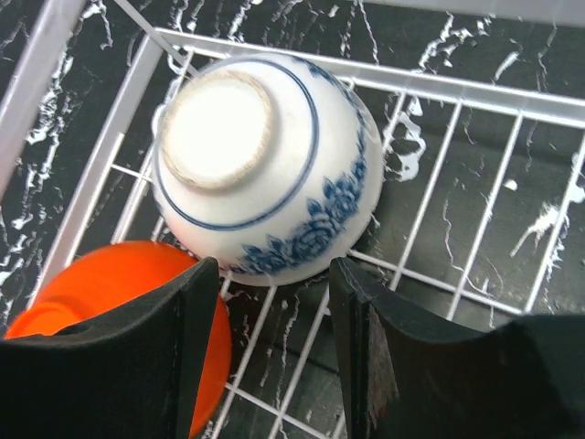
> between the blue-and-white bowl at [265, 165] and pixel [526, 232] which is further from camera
pixel [526, 232]
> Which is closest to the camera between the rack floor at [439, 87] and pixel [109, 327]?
pixel [109, 327]
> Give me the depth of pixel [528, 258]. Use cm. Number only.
18.8
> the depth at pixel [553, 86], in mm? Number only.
198
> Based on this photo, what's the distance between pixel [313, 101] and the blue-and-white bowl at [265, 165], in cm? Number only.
3.2
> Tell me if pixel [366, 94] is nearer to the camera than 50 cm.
yes
